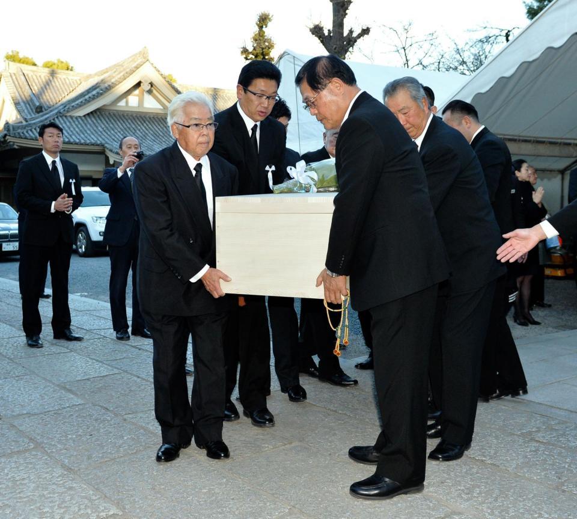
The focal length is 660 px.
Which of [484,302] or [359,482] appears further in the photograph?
[484,302]

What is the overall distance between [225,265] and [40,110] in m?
28.9

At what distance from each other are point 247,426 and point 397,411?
1.28 meters

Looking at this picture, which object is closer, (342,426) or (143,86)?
(342,426)

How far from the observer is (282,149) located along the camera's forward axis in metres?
4.14

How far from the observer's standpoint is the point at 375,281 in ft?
9.12

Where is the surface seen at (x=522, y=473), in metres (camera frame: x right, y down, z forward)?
(1.11, 1.01, 3.12)

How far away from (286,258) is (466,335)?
3.77 ft

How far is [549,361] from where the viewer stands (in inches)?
221

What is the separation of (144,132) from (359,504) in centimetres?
2745

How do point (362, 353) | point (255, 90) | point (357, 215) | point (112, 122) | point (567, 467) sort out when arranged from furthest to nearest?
1. point (112, 122)
2. point (362, 353)
3. point (255, 90)
4. point (567, 467)
5. point (357, 215)

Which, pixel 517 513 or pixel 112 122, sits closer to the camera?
pixel 517 513

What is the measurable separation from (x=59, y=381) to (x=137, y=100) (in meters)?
26.5

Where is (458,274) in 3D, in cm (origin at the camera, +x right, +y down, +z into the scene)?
(89, 8, 345)

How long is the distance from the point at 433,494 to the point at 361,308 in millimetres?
886

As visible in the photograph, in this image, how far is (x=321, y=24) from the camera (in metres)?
14.7

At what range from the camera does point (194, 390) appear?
3.42 m

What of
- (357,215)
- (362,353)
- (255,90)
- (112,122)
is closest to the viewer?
(357,215)

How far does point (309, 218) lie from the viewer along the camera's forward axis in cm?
290

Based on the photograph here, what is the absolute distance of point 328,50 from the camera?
47.4ft

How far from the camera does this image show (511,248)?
10.0 ft

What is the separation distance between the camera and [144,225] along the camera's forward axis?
3219mm

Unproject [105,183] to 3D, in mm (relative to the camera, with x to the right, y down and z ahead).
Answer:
(-1778, -736, 6395)
